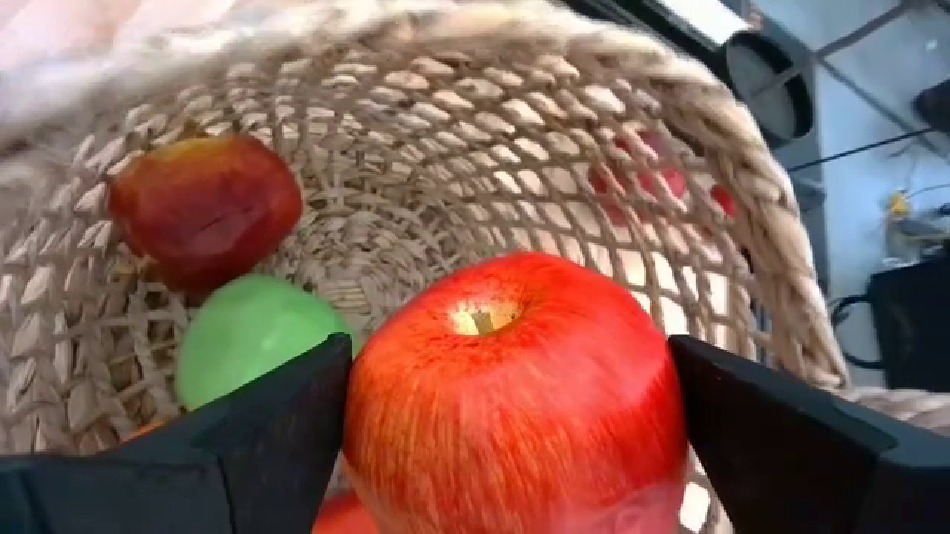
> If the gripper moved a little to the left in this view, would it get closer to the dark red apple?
yes
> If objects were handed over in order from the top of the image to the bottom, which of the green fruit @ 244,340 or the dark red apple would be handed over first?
the dark red apple
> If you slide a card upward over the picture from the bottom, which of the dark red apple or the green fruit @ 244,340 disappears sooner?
the green fruit
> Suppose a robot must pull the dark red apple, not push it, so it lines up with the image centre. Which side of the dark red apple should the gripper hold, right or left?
right
